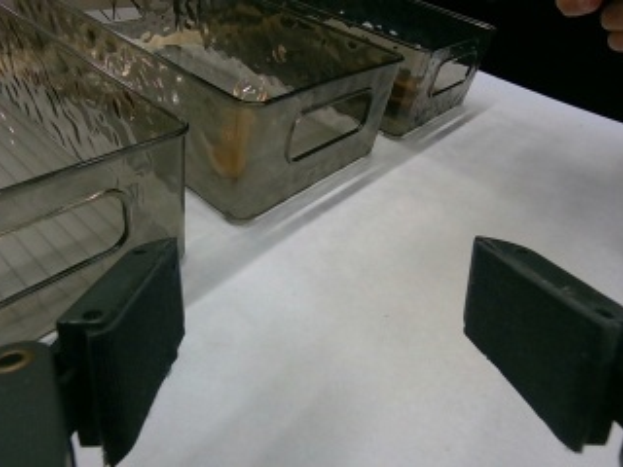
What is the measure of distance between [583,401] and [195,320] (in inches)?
6.22

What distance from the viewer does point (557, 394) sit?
7.4 centimetres

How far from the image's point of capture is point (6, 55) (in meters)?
0.27

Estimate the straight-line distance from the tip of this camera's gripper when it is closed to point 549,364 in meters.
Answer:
0.06

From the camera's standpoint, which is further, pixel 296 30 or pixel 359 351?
pixel 296 30

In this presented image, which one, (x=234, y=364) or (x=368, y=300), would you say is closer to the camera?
(x=234, y=364)

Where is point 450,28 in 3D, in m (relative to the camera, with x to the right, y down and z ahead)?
(0.141, -0.209, 0.435)

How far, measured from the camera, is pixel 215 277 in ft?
0.70

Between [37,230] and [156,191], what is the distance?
8.8 cm

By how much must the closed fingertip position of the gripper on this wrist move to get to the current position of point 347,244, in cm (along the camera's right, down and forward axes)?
(1.7, -0.1, 14.0)

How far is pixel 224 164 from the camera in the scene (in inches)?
8.91

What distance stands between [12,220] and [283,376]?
0.12 meters

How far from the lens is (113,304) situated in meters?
0.07

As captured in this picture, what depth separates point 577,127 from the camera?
47.2 cm

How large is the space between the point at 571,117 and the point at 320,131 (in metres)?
0.33

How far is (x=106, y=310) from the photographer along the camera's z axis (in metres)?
0.07

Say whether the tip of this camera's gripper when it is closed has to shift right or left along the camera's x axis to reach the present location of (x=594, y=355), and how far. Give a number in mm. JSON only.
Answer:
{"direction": "right", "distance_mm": 39}

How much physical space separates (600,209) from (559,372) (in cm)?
33.0

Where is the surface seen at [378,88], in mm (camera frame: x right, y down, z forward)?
(45, -97, 285)

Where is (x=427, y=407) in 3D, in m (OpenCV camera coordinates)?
(0.049, 0.075, 0.183)

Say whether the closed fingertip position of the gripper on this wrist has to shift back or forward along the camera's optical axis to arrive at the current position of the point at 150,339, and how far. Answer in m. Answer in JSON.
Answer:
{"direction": "back", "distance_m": 0.034}

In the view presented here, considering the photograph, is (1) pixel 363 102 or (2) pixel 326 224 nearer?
(2) pixel 326 224

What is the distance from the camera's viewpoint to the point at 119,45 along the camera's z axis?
0.24m

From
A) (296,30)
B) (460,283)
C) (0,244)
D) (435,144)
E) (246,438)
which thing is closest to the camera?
(246,438)

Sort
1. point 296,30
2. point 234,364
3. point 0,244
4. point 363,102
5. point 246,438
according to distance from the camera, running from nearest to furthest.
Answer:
point 246,438
point 234,364
point 0,244
point 363,102
point 296,30

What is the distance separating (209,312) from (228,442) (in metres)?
0.06

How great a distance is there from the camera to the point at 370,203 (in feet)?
0.95
